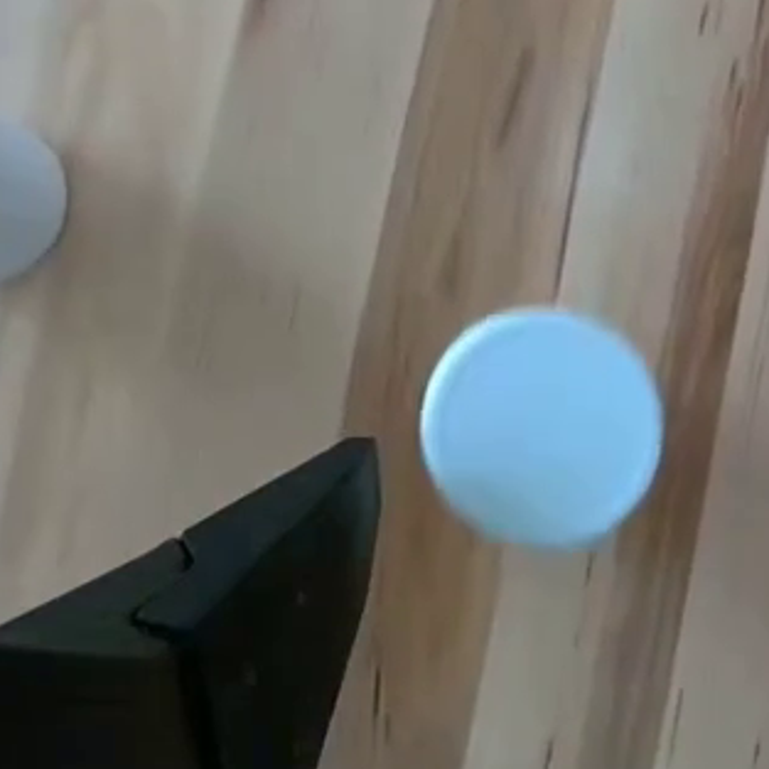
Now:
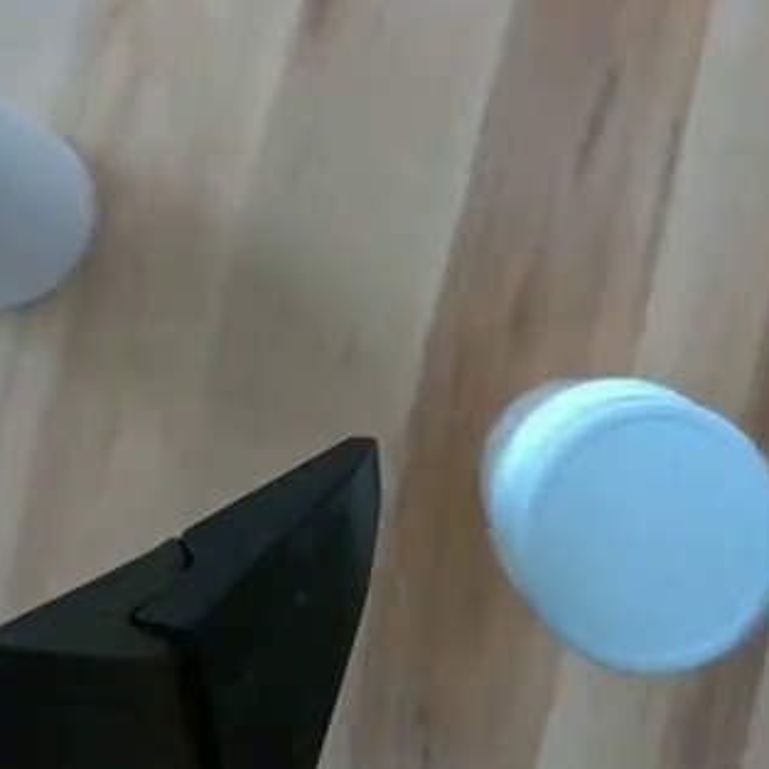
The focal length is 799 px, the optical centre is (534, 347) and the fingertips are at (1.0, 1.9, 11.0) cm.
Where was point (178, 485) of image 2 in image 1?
[150, 445]
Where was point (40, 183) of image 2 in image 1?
[13, 170]
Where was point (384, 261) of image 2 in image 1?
[325, 235]
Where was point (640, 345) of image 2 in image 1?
[561, 296]
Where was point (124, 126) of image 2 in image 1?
[90, 121]
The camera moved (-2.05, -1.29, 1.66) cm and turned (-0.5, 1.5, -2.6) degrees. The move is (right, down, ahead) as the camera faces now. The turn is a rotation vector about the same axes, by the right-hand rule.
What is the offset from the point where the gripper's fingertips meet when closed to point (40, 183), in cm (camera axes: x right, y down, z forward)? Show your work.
Match in image 1: (13, 170)
Lens distortion: small
Without the rotation = (13, 170) rotated by (0.5, -1.5, 2.6) degrees = (-10, 135)
Parallax in x = -10 - 40 = -50 px
Pixels from centre = -10 - 534 = -544 px
Depth = (focal length * move right - pixels from centre * move ahead) / parallax = (799 * (-2.05) - (-544) * 1.66) / (-50) = (-1637.95 - (-903.04)) / (-50) = -734.91 / (-50) = 14.7 cm
Right of the camera = (x - centre x) * depth / focal length = (40 - 534) * 14.7 / 799 = -9.1 cm
Down from the camera = (y - centre y) * depth / focal length = (183 - 347) * 14.7 / 799 = -3.0 cm
From the fingertips = (right, down, depth) - fingertips = (-9.1, -3.0, 14.7) - (1.0, 1.9, 11.0) = (-10.1, -4.9, 3.7) cm
Between the fingers? no
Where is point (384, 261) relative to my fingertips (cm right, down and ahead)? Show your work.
Match in image 1: (325, 235)
Lens distortion: small
Without the rotation = (325, 235) rotated by (0.5, -1.5, 2.6) degrees = (308, 217)
Parallax in x = 308 - 384 = -76 px
Pixels from centre = 308 - 534 = -226 px
Depth = (focal length * move right - pixels from centre * move ahead) / parallax = (799 * (-2.05) - (-226) * 1.66) / (-76) = (-1637.95 - (-375.16)) / (-76) = -1262.79 / (-76) = 16.6 cm
Right of the camera = (x - centre x) * depth / focal length = (384 - 534) * 16.6 / 799 = -3.1 cm
Down from the camera = (y - centre y) * depth / focal length = (261 - 347) * 16.6 / 799 = -1.8 cm
From the fingertips = (right, down, depth) - fingertips = (-3.1, -1.8, 16.6) - (1.0, 1.9, 11.0) = (-4.1, -3.7, 5.6) cm
Between the fingers? no
